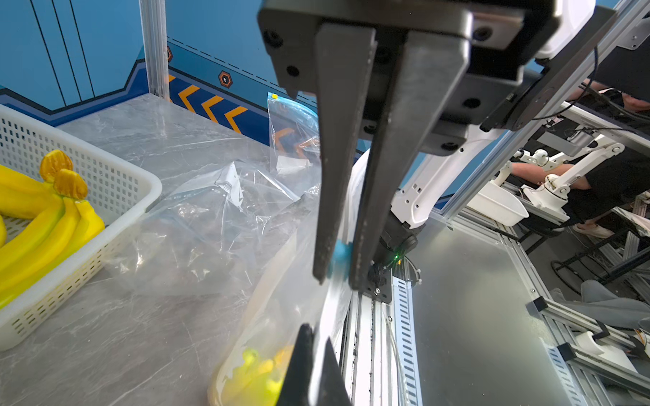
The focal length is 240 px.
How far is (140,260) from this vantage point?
1.239 ft

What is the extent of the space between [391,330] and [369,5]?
481 mm

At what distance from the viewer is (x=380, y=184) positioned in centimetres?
8.5

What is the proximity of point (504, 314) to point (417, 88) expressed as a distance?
71.3 cm

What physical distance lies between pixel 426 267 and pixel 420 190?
0.27 meters

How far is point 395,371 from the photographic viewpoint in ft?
1.35

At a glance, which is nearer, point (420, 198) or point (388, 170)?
point (388, 170)

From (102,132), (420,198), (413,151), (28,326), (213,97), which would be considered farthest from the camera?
(213,97)

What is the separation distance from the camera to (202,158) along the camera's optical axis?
595 mm

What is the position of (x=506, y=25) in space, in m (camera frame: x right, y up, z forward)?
(0.062, 0.057, 0.085)

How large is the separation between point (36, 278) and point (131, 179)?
160 millimetres

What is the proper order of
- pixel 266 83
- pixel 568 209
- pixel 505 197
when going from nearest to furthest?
pixel 266 83 < pixel 505 197 < pixel 568 209

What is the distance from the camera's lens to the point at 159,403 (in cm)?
28.1

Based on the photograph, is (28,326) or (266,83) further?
(266,83)

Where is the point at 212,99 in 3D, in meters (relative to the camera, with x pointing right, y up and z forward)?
(-0.368, 0.317, 0.768)

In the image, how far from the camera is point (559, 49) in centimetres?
27.7

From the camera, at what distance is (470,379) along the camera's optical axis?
45.1 cm

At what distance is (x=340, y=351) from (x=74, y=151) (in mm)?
526

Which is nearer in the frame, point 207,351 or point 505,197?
point 207,351

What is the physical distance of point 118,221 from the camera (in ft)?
0.99

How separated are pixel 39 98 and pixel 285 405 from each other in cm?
77.7

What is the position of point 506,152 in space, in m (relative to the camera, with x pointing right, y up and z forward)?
(0.486, 0.127, 0.671)

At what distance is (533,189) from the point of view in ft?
3.83
